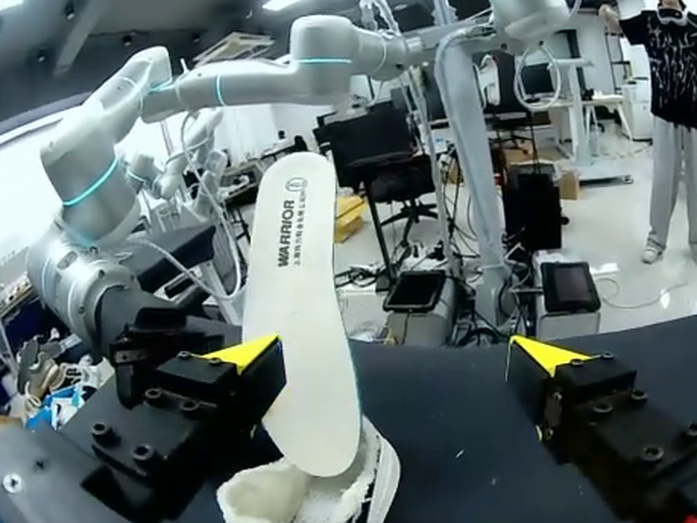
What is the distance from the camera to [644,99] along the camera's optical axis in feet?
8.36

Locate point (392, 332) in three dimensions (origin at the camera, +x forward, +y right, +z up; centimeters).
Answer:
(121.9, 16.5, -27.5)

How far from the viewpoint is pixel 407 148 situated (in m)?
1.50

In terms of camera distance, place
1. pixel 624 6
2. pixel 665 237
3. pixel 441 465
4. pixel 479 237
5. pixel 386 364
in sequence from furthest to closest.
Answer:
1. pixel 624 6
2. pixel 665 237
3. pixel 479 237
4. pixel 386 364
5. pixel 441 465

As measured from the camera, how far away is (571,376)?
58mm

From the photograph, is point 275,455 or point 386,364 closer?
point 275,455

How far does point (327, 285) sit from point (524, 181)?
133.9 centimetres

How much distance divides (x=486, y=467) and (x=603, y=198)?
111.09 inches

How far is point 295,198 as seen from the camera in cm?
24.1

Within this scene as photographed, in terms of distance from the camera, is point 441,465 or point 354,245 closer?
point 441,465

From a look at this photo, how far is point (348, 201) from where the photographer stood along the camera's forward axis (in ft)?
10.41

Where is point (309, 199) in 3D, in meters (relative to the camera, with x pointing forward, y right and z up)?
(0.238, -0.030, 0.046)

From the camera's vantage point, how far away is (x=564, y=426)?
0.06 metres

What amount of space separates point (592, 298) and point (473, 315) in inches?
20.04

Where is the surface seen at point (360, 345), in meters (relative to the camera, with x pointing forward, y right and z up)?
(0.420, 0.014, -0.113)

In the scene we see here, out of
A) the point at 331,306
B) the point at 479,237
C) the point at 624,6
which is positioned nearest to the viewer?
the point at 331,306

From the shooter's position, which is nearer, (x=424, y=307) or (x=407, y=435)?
(x=407, y=435)

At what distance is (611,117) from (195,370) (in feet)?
19.91

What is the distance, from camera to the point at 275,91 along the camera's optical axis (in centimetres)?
53.8

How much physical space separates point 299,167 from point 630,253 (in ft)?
6.74

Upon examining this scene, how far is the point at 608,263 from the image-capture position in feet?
4.59

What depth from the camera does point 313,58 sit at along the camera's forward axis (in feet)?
1.67

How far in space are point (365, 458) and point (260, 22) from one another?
5.26m
